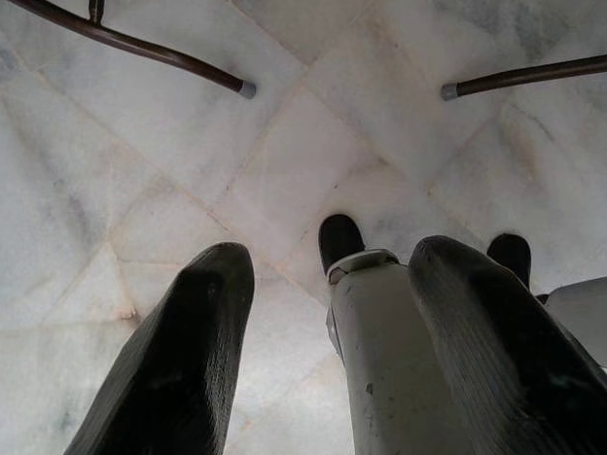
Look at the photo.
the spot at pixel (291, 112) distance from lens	64.5 centimeters
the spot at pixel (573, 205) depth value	64.0 centimeters
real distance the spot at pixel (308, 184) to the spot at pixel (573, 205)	43.4 centimeters
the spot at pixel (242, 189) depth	65.1 centimeters
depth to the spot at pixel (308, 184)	64.9 centimeters
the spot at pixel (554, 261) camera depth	64.3 centimeters
